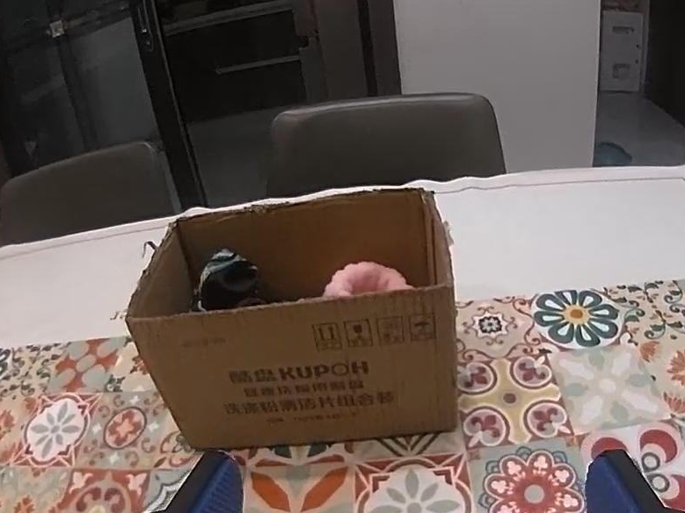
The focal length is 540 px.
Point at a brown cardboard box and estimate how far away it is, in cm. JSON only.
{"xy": [309, 365], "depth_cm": 38.2}
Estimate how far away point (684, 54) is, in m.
2.767
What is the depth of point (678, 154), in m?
2.615
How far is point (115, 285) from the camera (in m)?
0.673
